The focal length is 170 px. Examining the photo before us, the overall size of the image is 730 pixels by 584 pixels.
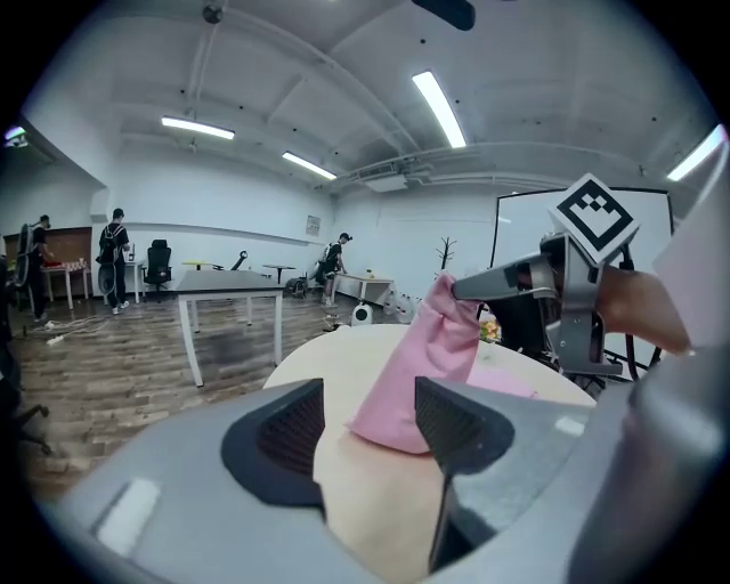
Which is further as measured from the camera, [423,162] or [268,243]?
[268,243]

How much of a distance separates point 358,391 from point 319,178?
5.11 meters

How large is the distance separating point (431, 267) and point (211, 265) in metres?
4.50

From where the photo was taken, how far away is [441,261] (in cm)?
311.0

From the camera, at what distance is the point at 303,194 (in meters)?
4.20

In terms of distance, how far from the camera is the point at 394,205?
12.446 ft

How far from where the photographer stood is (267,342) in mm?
1812

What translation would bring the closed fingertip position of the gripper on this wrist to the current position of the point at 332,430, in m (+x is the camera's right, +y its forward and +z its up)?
(-0.067, 0.131, -0.173)

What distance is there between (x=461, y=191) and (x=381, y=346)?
3598 millimetres

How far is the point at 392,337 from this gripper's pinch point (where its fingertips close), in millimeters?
603

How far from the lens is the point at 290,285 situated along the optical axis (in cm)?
430.4

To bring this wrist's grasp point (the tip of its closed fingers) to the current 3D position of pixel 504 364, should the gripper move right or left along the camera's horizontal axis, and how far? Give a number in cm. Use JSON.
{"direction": "right", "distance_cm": 50.9}

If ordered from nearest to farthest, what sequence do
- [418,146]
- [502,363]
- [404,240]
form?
[502,363] < [418,146] < [404,240]

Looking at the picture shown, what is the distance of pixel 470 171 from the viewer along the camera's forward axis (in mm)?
2432

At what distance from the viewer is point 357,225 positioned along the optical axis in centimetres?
452.0

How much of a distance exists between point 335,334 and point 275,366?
47.31 inches

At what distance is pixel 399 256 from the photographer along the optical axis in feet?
12.19

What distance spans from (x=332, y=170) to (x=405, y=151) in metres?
1.77

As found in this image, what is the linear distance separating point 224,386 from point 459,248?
3711 mm

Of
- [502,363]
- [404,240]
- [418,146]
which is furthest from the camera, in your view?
[404,240]

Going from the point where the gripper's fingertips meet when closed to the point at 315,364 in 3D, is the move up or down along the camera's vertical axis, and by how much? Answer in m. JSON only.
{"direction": "down", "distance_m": 0.129}

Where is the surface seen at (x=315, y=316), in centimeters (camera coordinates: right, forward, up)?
(-92.7, 296.9, -38.4)

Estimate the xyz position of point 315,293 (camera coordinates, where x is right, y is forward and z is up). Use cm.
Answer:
(-147.9, 475.4, 3.4)

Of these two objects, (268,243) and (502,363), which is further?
(268,243)

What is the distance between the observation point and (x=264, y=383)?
3.858ft

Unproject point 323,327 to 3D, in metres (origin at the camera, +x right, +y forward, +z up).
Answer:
(-0.669, 2.533, -0.500)

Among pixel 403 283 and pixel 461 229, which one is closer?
pixel 461 229
